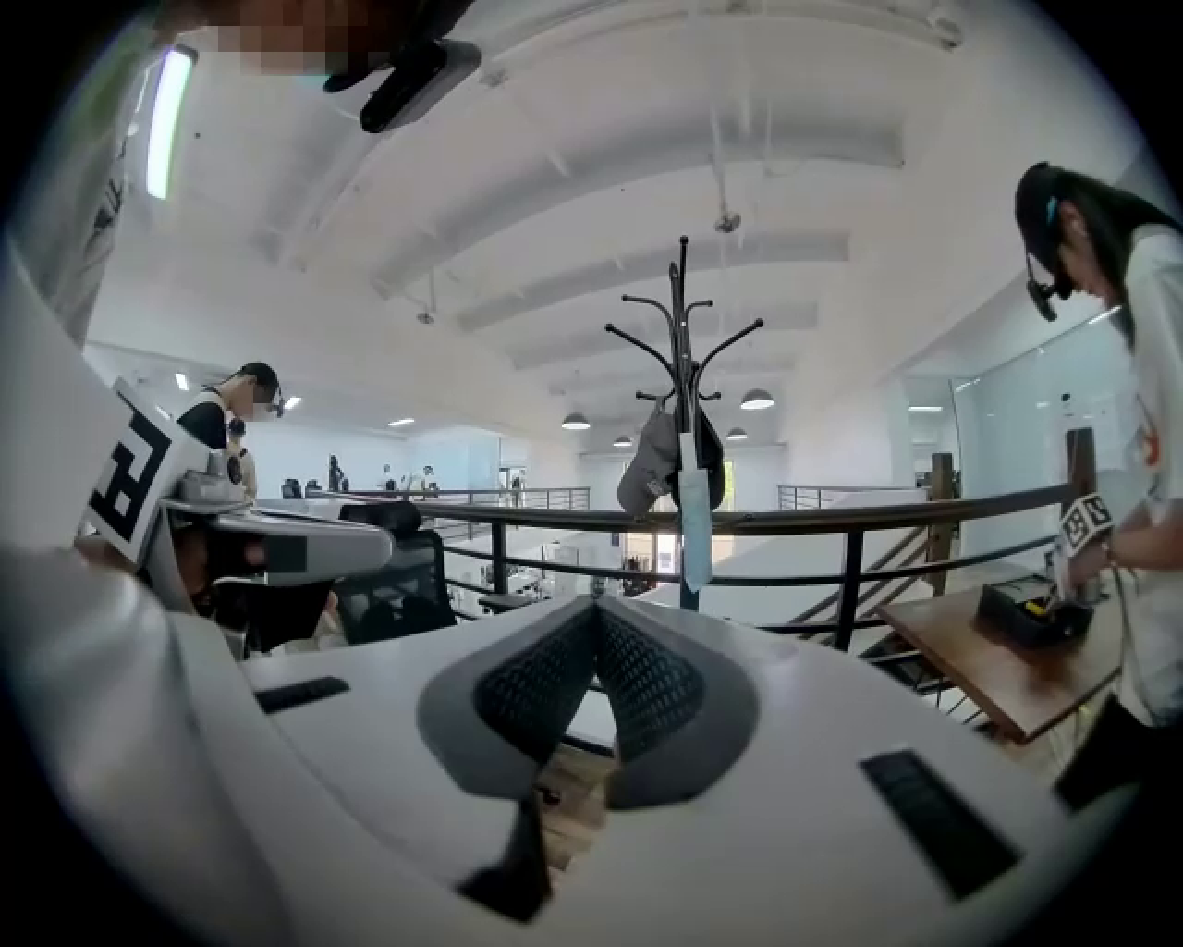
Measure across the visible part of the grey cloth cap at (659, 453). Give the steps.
Physical size ≈ 26.3 cm
Endpoints: (632, 514), (674, 420)
Size in the image = √((674 − 632)² + (514 − 420)²) = 103 px
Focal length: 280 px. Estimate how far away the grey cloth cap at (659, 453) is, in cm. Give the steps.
Distance = focal length × physical size ÷ size in the image = 280 × 26.3 ÷ 103 = 71.5 cm
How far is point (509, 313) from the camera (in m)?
3.907
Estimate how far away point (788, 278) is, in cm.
283.3
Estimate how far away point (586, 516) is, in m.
1.091
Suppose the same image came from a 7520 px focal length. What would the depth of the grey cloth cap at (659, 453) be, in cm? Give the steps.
Distance = focal length × physical size ÷ size in the image = 7520 × 26.3 ÷ 103 = 1920.2 cm
